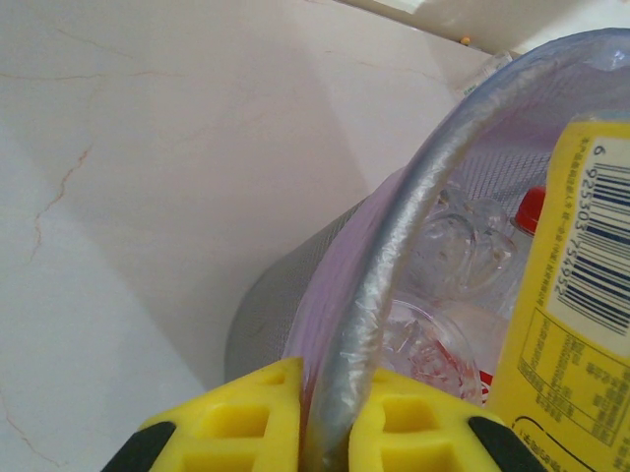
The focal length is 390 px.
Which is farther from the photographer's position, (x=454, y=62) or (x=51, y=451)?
(x=454, y=62)

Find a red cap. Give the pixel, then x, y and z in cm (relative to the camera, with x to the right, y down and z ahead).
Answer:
(532, 208), at (10.2, -1.2, 18.1)

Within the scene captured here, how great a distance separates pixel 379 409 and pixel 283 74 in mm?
381

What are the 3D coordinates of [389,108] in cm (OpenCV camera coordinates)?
(8.4, -14.4, 43.8)

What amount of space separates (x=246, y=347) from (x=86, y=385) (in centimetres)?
12.0

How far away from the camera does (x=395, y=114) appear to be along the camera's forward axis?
17.31 inches

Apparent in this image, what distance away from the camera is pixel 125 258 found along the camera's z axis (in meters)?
0.305

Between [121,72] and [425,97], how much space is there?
32.8 cm

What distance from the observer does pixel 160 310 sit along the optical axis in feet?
1.012

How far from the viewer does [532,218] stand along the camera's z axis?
180 millimetres

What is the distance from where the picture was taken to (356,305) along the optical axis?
0.243 ft

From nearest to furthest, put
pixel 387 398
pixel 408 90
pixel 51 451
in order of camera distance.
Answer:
pixel 387 398 → pixel 51 451 → pixel 408 90

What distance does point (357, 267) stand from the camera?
79 millimetres

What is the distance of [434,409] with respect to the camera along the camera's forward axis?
70mm

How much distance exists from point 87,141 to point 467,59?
45.7cm

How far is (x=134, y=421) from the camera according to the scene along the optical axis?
287 millimetres

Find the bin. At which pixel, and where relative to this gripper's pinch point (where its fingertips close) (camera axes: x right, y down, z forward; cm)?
(394,265), offset (1.4, -2.9, -1.6)

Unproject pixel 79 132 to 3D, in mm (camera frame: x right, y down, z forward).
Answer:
(-190, -83, 309)

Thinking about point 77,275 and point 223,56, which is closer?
point 77,275
